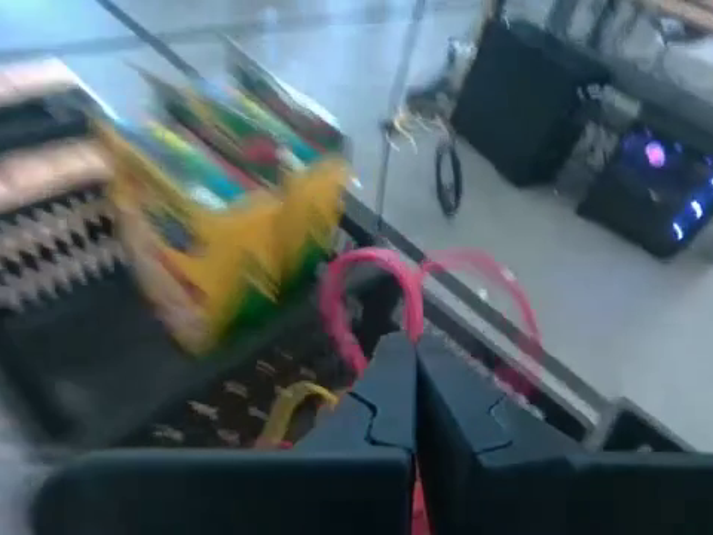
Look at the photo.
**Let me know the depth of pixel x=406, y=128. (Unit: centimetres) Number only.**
244.4

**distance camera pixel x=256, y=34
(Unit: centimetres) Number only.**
294.9

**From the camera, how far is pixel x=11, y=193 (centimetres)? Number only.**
46.3

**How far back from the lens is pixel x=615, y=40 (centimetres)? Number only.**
255.1

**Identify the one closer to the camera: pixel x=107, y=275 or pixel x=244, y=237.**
pixel x=244, y=237

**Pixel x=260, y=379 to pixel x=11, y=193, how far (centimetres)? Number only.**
42.1

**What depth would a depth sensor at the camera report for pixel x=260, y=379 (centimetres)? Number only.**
18.2

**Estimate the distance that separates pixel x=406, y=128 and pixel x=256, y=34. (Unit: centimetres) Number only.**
123.0

